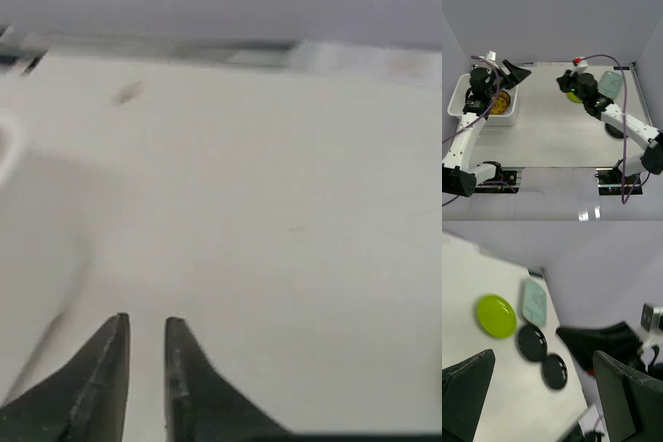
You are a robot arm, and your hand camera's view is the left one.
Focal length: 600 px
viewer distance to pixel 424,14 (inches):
22.1
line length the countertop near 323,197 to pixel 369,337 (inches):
5.1
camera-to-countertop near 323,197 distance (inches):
19.8
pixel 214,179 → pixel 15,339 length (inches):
8.7
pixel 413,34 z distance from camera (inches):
23.0
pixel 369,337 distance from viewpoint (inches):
16.8
